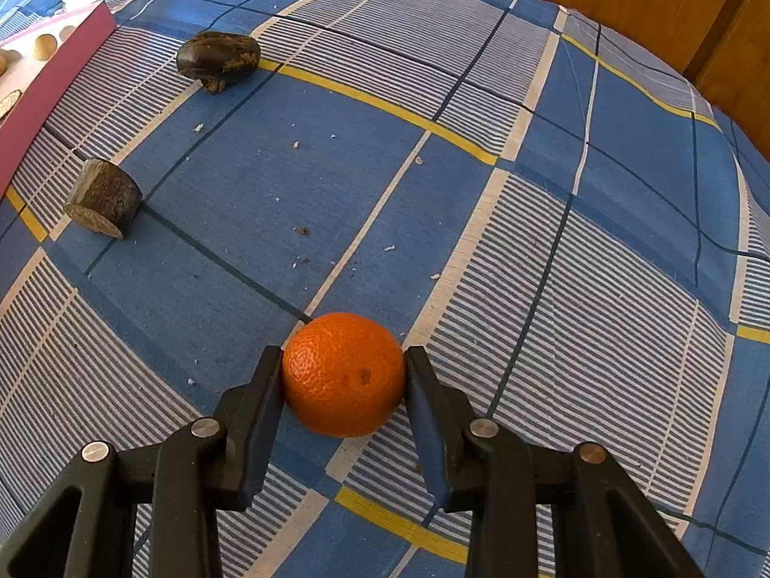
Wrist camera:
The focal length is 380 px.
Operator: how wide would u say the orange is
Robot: 3.6 centimetres
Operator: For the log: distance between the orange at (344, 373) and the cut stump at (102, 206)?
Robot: 11.9 centimetres
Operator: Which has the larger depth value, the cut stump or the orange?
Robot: The cut stump
